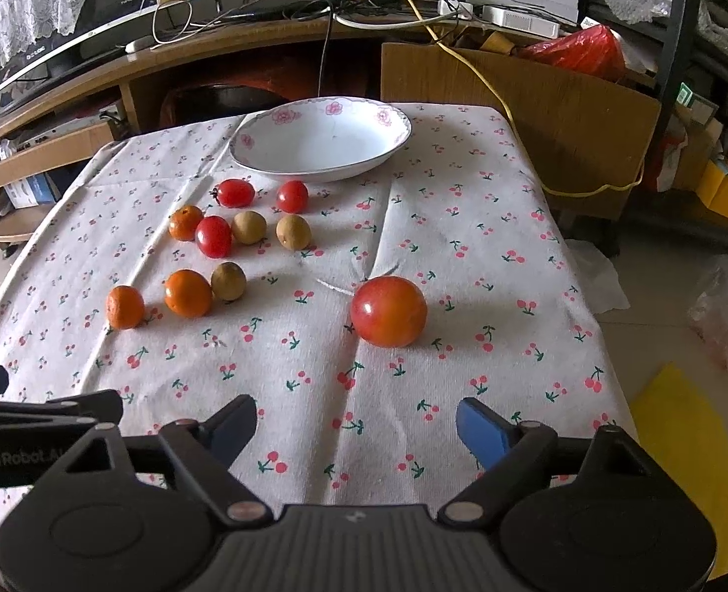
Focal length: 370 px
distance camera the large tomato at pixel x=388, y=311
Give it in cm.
~20 centimeters

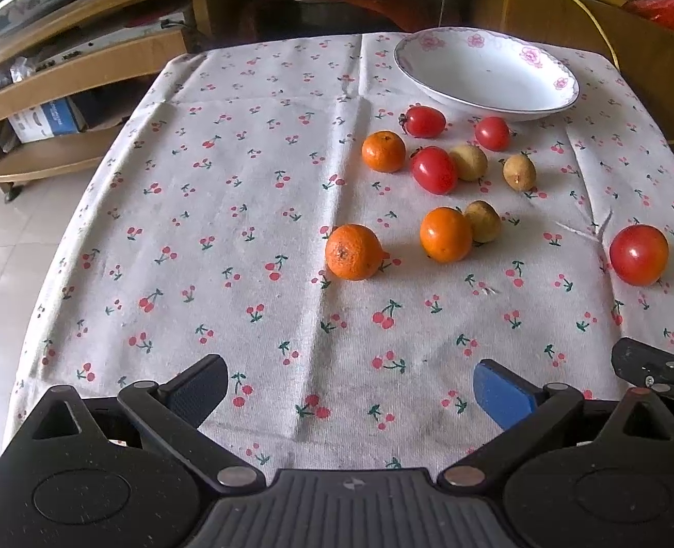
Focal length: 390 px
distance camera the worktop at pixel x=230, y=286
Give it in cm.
~23 centimeters

